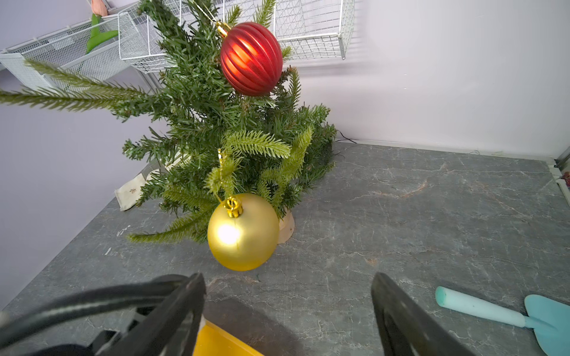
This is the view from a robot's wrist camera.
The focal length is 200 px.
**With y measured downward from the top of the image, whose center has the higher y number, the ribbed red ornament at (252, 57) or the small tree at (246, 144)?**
the small tree

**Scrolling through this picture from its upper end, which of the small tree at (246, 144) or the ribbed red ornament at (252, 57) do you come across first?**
the ribbed red ornament

